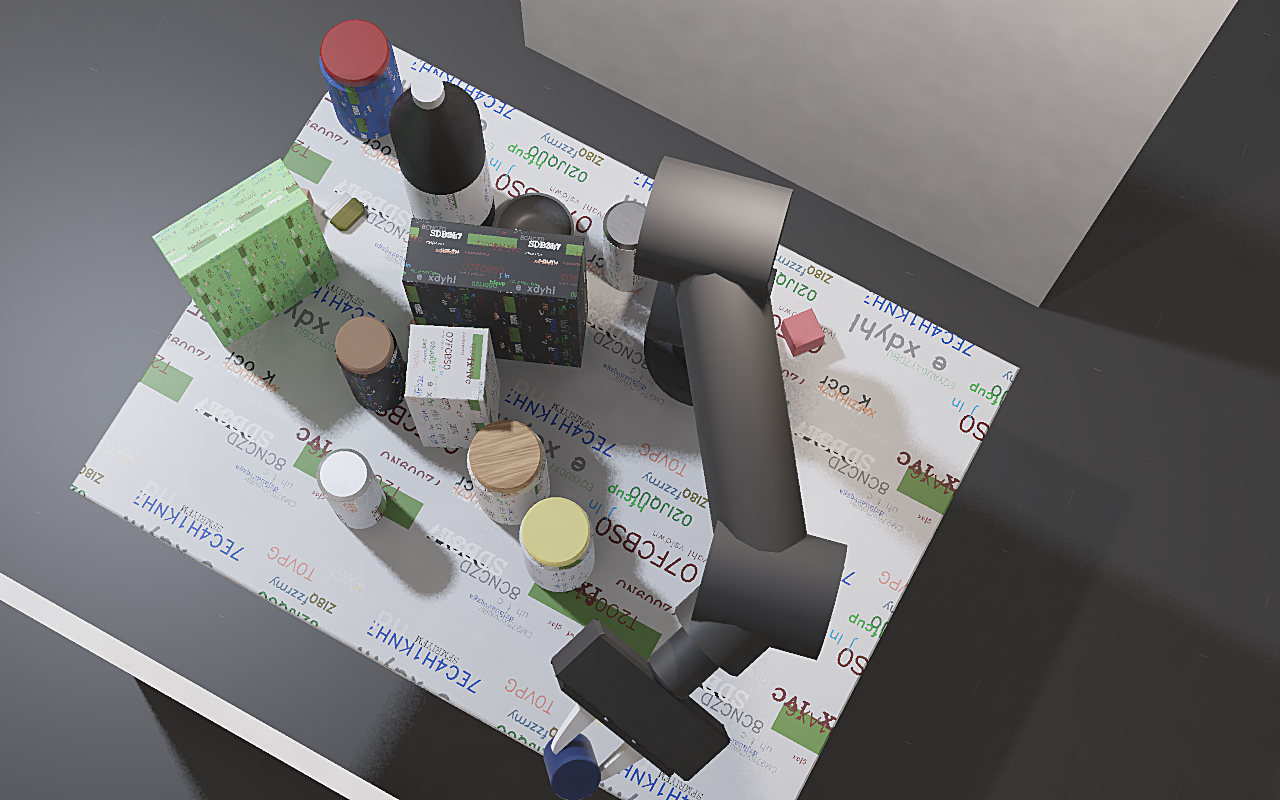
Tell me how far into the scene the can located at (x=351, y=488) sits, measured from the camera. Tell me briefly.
1.87 meters, roughly.
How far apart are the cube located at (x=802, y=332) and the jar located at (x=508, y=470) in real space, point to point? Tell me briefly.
Around 0.36 meters, point to point.
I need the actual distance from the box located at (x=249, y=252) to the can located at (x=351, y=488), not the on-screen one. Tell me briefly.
approx 0.25 meters
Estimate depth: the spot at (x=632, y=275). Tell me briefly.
Somewhere near 2.02 meters.
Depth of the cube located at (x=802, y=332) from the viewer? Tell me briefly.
Close to 2.02 meters.
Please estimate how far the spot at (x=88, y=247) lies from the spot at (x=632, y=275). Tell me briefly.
Somewhere around 1.04 meters.
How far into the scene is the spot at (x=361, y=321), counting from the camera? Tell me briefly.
That's 1.90 meters.
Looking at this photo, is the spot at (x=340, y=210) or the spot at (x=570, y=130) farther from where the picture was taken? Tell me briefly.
I think the spot at (x=570, y=130).
